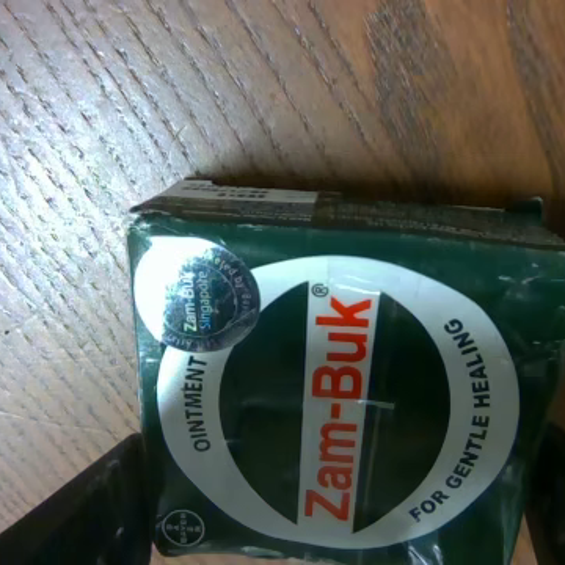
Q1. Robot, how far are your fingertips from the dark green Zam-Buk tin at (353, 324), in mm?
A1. 39 mm.

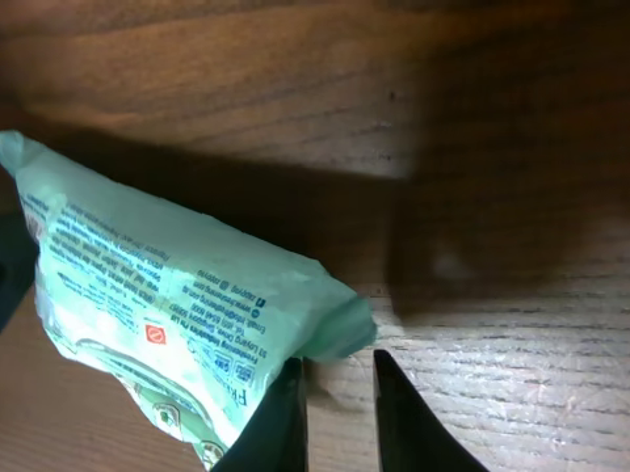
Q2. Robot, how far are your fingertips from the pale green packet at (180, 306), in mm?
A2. 37 mm.

